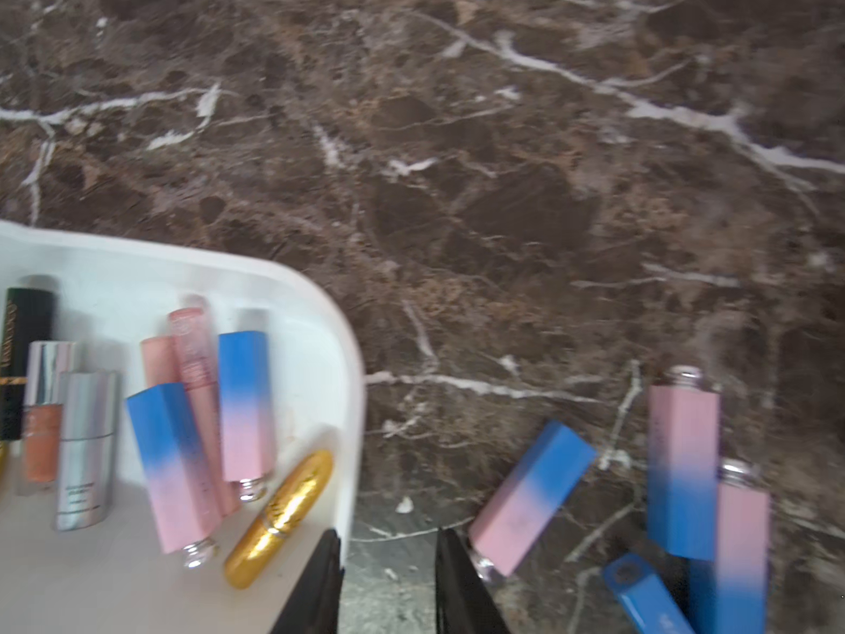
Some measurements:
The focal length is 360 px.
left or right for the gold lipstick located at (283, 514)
left

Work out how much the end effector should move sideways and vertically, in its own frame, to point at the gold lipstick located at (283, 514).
left: 5.2 centimetres and down: 7.6 centimetres

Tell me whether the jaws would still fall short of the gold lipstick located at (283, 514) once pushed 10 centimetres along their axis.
no

